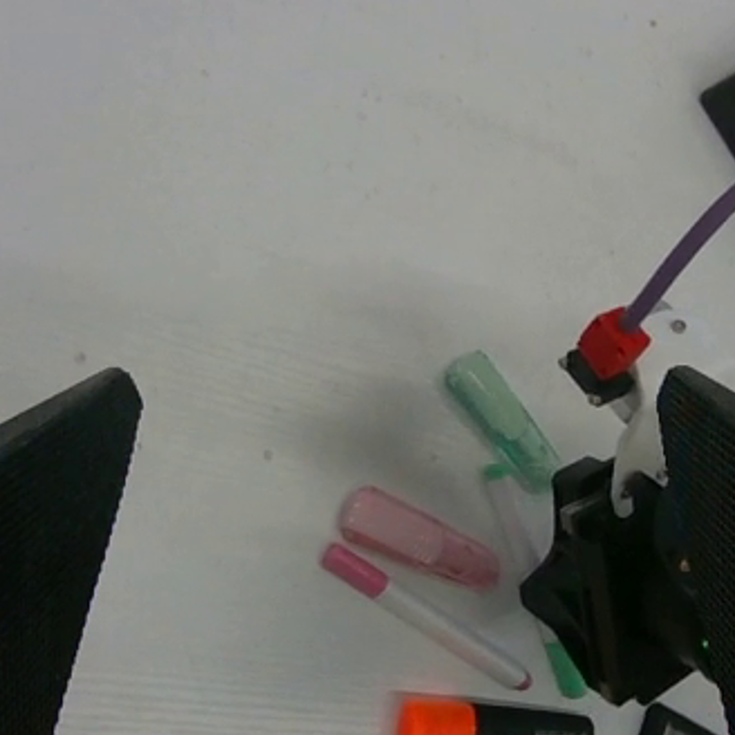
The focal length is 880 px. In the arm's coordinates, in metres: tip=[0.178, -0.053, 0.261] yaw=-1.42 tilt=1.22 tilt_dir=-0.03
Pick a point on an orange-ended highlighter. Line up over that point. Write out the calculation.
Orange-ended highlighter: at (438, 731)
Spot straight below the gripper: (133, 528)
Gap right in the picture ≈ 0.138 m
Gap up in the picture ≈ -0.084 m
Picture right, in the arm's axes = (cos(yaw), sin(yaw)) = (cos(-1.42), sin(-1.42)) = (0.150, -0.989)
Picture up, in the arm's axes = (-sin(yaw), cos(yaw)) = (0.989, 0.150)
Move = gap right * picture right + gap up * picture up = 0.138 * (0.150, -0.989) + (-0.084) * (0.989, 0.150) = (-0.062, -0.149) m
New position = tip + move = (0.178, -0.053) + (-0.062, -0.149) = (0.116, -0.202) m
Length of the move = sqrt((-0.062)^2 + (-0.149)^2) = 0.161 m
Lined up to begin with (within 0.02 m)? 0.161 >= 0.02, so no
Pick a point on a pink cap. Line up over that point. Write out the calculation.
Pink cap: at (379, 520)
Spot straight below the gripper: (133, 528)
Gap right in the picture ≈ 0.108 m
Gap up in the picture ≈ 0.007 m
Picture right, in the arm's axes = (cos(yaw), sin(yaw)) = (cos(-1.42), sin(-1.42)) = (0.150, -0.989)
Picture up, in the arm's axes = (-sin(yaw), cos(yaw)) = (0.989, 0.150)
Move = gap right * picture right + gap up * picture up = 0.108 * (0.150, -0.989) + 0.007 * (0.989, 0.150) = (0.023, -0.106) m
New position = tip + move = (0.178, -0.053) + (0.023, -0.106) = (0.201, -0.159) m
Length of the move = sqrt(0.023^2 + (-0.106)^2) = 0.108 m
Lined up to begin with (within 0.02 m)? 0.108 >= 0.02, so no
